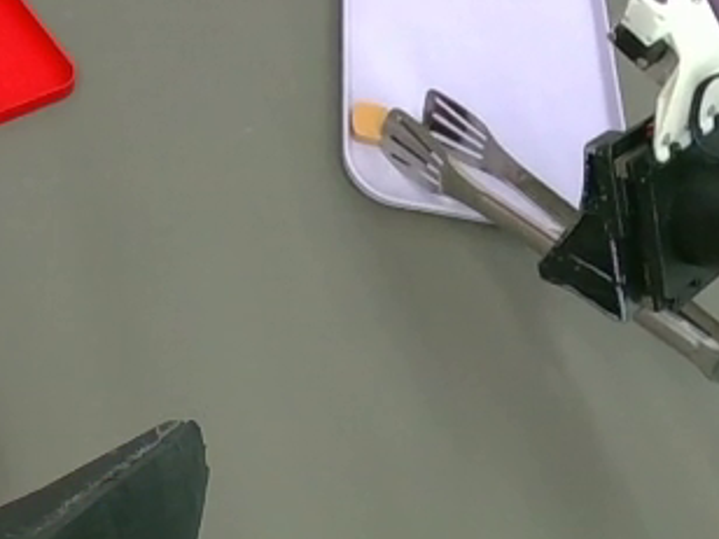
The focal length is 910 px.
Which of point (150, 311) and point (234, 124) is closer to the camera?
point (150, 311)

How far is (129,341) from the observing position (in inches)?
19.84

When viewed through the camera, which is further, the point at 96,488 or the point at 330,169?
the point at 330,169

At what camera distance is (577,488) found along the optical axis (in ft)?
1.788

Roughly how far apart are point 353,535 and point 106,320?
0.177 metres

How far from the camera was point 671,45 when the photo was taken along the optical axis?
409 millimetres

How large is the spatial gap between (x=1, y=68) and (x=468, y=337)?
0.315 m

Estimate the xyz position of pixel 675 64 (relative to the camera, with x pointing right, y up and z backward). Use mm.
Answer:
(146, 95, -414)

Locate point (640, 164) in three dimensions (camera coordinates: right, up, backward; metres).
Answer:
(0.133, 0.050, -0.422)

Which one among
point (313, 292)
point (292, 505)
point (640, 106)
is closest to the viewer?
point (292, 505)

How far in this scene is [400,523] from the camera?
503 mm

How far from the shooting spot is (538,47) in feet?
2.306

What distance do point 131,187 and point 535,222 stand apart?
0.782 ft

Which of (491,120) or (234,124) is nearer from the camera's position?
(234,124)

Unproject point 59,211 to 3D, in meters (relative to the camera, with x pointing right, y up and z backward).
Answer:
(-0.164, 0.031, -0.527)

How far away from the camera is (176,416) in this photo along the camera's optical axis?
494 mm

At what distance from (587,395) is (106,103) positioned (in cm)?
34.7

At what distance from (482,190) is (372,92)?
127mm

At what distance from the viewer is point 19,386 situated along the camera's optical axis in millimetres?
477

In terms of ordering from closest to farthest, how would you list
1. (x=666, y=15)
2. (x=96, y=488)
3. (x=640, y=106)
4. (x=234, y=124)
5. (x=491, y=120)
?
(x=96, y=488) → (x=666, y=15) → (x=234, y=124) → (x=491, y=120) → (x=640, y=106)

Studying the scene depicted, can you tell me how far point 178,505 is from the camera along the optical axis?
13.8 cm

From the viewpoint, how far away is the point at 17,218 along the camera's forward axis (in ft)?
1.696

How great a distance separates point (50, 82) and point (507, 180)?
275 millimetres
